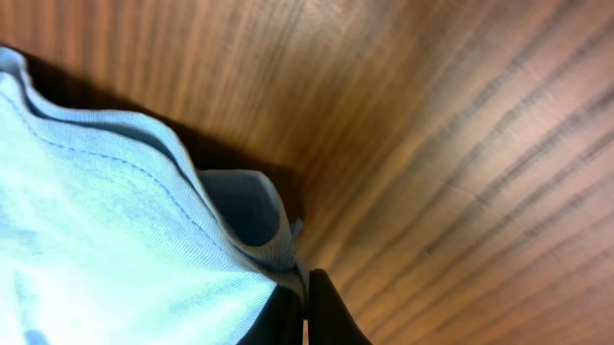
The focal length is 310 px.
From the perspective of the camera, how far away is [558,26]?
0.208 ft

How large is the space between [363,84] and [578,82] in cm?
4.7

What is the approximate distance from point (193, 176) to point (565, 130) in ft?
0.335

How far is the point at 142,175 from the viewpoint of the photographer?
0.102 m

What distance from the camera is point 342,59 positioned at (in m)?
0.075

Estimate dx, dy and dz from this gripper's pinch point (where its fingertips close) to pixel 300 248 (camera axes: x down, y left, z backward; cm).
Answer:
(-0.6, 0.1, -2.1)

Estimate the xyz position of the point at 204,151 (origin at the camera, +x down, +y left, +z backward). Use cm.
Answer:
(-0.6, 3.2, -9.9)

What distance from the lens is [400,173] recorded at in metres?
0.090

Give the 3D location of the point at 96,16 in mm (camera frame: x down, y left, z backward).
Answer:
(-41, 55, -81)

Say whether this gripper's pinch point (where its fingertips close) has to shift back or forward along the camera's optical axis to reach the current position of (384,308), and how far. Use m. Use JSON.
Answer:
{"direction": "forward", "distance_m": 0.031}

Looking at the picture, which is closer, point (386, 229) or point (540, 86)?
point (540, 86)

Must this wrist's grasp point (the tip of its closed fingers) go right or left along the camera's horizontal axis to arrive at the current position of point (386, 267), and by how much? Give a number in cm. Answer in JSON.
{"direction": "right", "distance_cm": 3.0}

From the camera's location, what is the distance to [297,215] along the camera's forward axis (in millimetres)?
106

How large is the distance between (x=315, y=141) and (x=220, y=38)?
0.037 metres

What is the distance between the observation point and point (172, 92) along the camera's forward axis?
89 millimetres

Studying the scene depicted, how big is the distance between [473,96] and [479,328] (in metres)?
0.097

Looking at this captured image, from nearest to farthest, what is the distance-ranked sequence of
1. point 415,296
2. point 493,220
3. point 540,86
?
point 540,86, point 493,220, point 415,296

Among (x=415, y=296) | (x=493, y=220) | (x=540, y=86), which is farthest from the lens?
(x=415, y=296)

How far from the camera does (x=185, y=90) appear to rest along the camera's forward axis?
0.088m

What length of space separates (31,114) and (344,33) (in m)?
0.101

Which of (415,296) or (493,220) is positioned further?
(415,296)

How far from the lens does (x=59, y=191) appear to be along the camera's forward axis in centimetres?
11.1

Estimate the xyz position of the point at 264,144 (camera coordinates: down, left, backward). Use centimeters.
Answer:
(-0.8, 1.2, -9.3)

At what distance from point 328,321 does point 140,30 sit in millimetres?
84

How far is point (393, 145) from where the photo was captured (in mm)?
85

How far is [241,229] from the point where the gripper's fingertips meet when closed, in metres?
0.029
